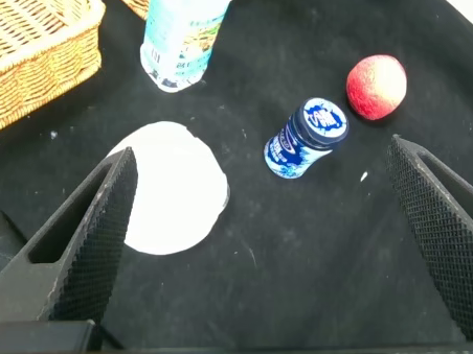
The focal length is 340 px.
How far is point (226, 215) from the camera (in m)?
0.303
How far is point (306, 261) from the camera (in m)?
0.310
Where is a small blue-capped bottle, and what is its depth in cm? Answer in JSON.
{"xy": [314, 133], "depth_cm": 27.9}
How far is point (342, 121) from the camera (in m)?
0.293
